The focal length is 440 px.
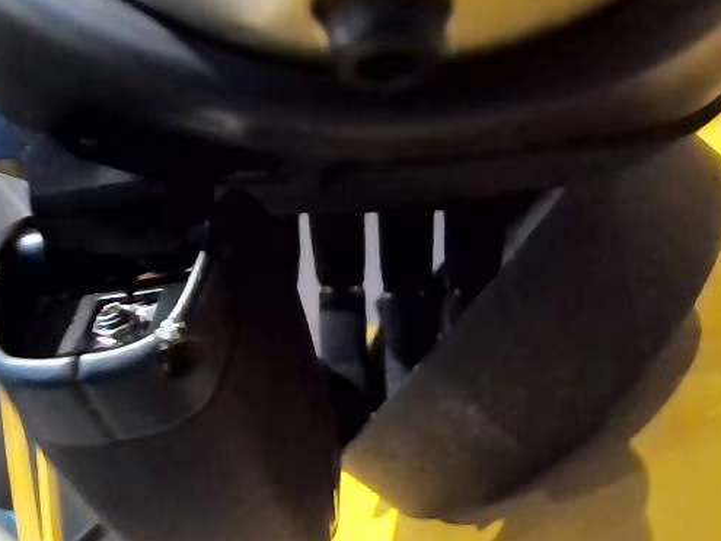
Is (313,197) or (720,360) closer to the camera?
(313,197)

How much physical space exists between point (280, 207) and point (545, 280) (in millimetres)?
49

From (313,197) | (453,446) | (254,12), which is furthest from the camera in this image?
(453,446)

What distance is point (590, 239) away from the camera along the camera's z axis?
0.081 metres

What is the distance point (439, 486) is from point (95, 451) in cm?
7.0

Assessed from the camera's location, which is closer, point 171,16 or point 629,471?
point 171,16

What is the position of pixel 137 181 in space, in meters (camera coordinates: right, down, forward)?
(-0.029, -0.011, 0.055)

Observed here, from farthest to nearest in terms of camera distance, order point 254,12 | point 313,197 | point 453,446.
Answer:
1. point 453,446
2. point 313,197
3. point 254,12

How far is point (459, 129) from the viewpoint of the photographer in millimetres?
56

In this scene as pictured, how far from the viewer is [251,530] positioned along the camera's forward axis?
0.068 m

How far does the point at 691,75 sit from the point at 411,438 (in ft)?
0.247

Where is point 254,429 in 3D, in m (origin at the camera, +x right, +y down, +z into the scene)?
(-0.015, 0.022, 0.060)

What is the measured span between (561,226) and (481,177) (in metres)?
0.025

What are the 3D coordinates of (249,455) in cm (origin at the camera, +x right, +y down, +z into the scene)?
(-1.6, 2.6, 6.0)

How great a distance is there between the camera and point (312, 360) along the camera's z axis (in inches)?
3.01

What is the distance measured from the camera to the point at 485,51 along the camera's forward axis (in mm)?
51

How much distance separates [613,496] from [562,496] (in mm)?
12

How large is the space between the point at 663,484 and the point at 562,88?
0.350 feet

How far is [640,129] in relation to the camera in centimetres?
5.9

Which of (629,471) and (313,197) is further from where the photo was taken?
(629,471)

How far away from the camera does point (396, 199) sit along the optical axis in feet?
0.218

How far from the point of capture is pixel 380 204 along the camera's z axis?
6.8 centimetres

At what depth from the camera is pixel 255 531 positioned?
6.8 cm
